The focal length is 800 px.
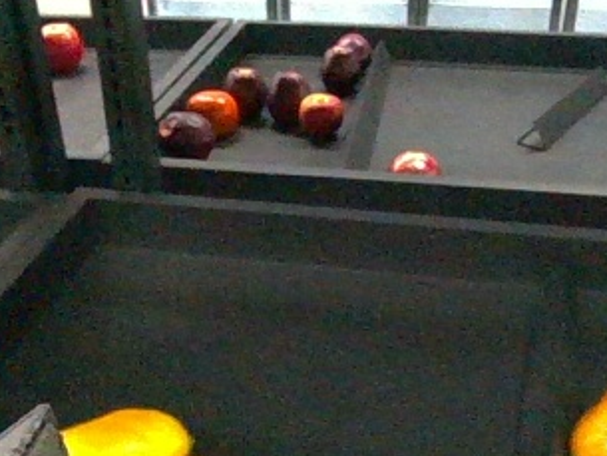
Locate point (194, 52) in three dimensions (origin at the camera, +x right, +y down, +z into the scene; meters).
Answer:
(-0.203, -0.325, 1.483)

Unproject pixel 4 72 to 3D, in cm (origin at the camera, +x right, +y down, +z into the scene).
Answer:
(-33.7, -17.5, 90.0)

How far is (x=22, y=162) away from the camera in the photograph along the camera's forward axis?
96.7 cm

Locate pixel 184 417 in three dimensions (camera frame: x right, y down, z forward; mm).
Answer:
(-109, 173, 719)

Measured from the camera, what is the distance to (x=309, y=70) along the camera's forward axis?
1.562 meters

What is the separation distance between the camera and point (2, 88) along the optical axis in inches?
35.90

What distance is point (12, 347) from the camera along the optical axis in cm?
80.4

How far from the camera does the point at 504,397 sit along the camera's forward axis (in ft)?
2.377

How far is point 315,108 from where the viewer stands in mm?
1242

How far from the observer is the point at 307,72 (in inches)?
61.06

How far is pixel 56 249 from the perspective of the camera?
0.888 metres

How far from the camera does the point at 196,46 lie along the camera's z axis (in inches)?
59.51
